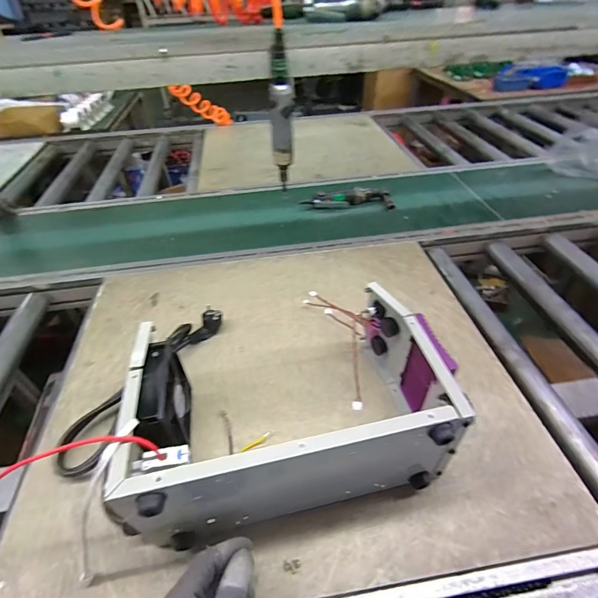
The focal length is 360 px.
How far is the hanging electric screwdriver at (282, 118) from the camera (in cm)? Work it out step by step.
Opposite edges: (282, 28), (282, 187)
Actual size parallel to the image plane ≈ 28.9 cm
Size in pixels = 187 - 28 = 159 px
Distance = focal length × actual size / size in pixels = 360 × 28.9 / 159 = 65.4 cm
